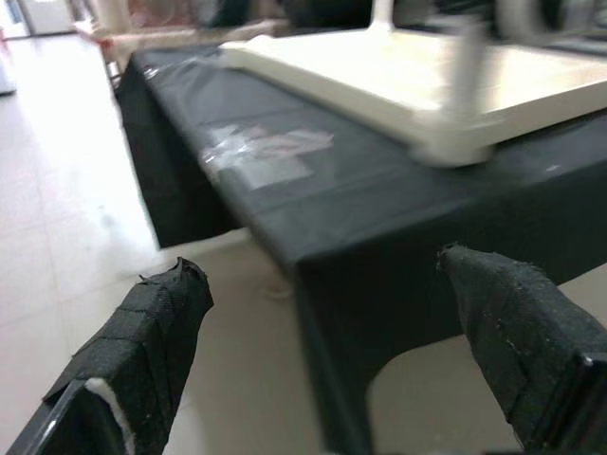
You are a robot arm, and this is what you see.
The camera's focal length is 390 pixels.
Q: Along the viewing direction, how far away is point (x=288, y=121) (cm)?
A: 44.8cm
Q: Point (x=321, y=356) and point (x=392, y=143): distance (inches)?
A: 9.2in
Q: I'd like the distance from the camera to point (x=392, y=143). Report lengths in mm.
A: 386mm
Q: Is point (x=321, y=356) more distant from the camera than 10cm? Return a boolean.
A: true
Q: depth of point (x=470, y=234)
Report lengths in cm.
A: 28.6cm
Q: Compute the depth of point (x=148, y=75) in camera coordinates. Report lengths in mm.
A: 676mm
